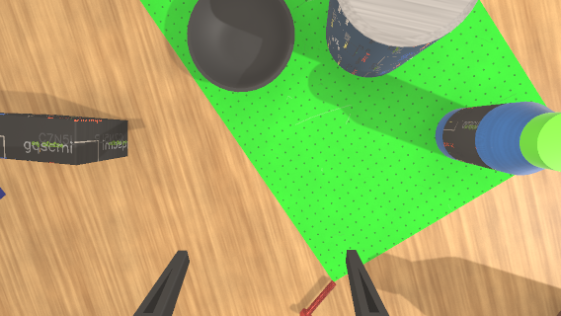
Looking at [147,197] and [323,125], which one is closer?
[323,125]

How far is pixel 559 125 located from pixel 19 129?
341 millimetres

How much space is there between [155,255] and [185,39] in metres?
0.206

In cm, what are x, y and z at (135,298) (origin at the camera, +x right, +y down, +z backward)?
(-14.4, 14.0, -30.4)

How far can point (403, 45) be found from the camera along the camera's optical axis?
0.149 metres

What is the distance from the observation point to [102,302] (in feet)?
1.015

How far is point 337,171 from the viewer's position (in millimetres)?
266

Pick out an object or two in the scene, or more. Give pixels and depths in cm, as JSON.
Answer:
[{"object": "can", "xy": [393, 19], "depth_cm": 14.5}, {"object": "bolt", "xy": [316, 302], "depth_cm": 27.4}, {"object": "bottle", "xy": [520, 137], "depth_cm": 15.9}, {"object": "bowl", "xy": [240, 35], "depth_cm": 25.8}, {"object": "box", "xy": [53, 137], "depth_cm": 22.5}]

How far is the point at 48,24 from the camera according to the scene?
28.2cm

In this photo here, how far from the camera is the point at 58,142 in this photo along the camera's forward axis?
225 millimetres

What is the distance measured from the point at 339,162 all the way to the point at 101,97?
228 mm

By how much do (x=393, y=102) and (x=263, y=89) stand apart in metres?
0.114

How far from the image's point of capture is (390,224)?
0.266 m

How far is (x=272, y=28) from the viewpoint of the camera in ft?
0.830

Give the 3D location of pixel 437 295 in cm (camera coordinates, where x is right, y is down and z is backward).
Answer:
(14.3, 12.5, -26.9)

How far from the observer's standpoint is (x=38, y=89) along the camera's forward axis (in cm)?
29.1
